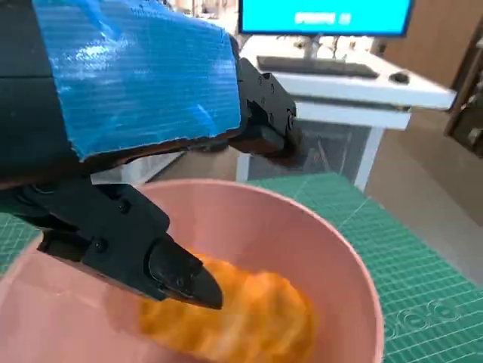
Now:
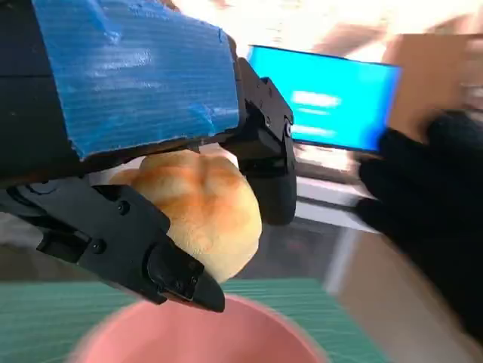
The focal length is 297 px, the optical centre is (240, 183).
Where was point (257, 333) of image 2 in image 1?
[273, 219]
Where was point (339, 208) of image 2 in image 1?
[368, 106]
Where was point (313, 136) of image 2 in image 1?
[333, 25]
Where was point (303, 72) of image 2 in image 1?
out of view
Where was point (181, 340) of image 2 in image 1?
[184, 236]
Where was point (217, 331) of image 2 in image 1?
[226, 223]
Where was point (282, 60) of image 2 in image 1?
out of view
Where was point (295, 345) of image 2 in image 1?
[319, 225]
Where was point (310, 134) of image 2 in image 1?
[330, 24]
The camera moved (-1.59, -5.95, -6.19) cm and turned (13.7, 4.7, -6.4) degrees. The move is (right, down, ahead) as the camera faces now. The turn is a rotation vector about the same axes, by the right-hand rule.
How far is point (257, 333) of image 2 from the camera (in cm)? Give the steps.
In image 1: (273, 219)
Lens distortion: small
With the camera's turn undone = (273, 219) rotated by (-13.7, -4.7, 6.4) degrees = (241, 297)
Parallax in y = 297 - 333 = -36 px
Pixels from centre = 297 - 183 = 114 px
Depth = (focal length * move down - pixels from centre * move ahead) / parallax = (297 * (-5.95) - 114 * (-6.19)) / (-36) = (-1767.15 - (-705.66)) / (-36) = -1061.49 / (-36) = 29.5 cm
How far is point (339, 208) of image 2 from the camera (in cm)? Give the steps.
In image 1: (368, 106)
Lens distortion: small
With the camera's turn undone = (368, 106) rotated by (-13.7, -4.7, 6.4) degrees = (341, 192)
Parallax in y = 192 - 208 = -16 px
Pixels from centre = 192 - 183 = 9 px
Depth = (focal length * move down - pixels from centre * move ahead) / parallax = (297 * (-5.95) - 9 * (-6.19)) / (-16) = (-1767.15 - (-55.71)) / (-16) = -1711.44 / (-16) = 107.0 cm
